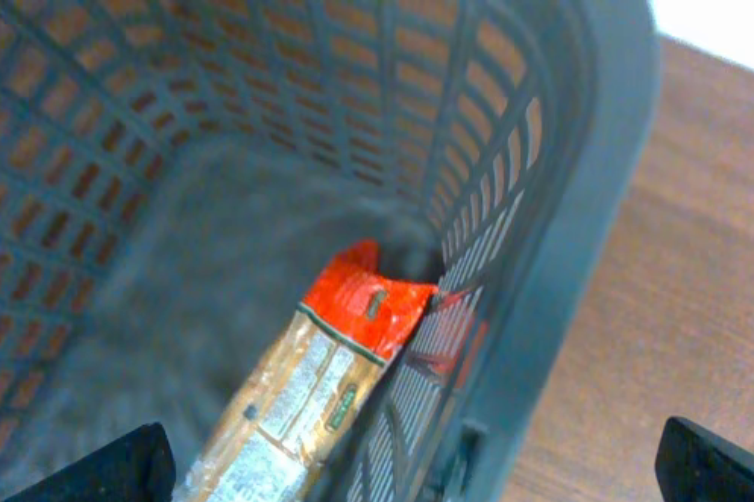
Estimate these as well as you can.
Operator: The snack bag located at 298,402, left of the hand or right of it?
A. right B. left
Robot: B
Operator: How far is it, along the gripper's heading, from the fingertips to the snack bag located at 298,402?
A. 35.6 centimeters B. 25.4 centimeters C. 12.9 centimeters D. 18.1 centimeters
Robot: D
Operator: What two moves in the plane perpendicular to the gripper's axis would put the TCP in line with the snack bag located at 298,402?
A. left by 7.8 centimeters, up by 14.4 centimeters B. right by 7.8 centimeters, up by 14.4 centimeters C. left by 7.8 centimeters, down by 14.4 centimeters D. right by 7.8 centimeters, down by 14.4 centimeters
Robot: C
